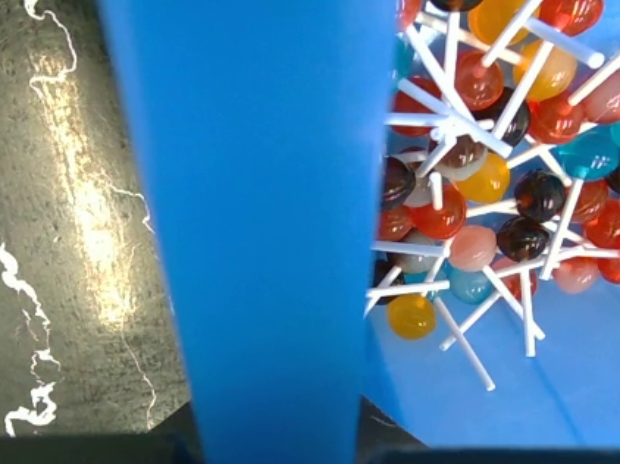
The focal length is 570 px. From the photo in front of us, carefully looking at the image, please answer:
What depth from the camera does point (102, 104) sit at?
20.4 centimetres

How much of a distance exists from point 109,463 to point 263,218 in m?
0.016

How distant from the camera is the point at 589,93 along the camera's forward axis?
0.509 feet

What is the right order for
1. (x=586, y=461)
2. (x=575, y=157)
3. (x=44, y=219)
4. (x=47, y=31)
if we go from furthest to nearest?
1. (x=44, y=219)
2. (x=47, y=31)
3. (x=575, y=157)
4. (x=586, y=461)

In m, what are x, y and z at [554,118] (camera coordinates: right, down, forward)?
(0.066, -0.030, 0.157)

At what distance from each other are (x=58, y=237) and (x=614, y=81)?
0.193 meters

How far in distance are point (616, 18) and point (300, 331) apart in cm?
16.4

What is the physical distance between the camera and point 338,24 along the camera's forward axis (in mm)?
30

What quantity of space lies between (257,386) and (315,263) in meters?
0.011

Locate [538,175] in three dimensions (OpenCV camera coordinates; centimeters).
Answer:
(6.8, -1.7, 17.4)

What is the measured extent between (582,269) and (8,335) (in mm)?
216

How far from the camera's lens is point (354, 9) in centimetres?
2.9

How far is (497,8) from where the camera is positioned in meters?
0.147

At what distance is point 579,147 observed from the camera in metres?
0.169

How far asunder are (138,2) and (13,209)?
8.16 inches

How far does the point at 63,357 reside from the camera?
0.237 metres

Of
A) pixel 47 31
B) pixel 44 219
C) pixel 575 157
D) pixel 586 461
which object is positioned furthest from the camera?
pixel 44 219

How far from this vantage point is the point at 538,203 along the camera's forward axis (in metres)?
0.170

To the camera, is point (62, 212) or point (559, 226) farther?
point (62, 212)

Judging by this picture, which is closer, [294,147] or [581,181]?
[294,147]

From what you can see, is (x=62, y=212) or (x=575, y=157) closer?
(x=575, y=157)

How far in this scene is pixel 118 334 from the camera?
0.240 m

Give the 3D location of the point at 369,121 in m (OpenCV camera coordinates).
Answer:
(0.003, -0.006, 0.032)
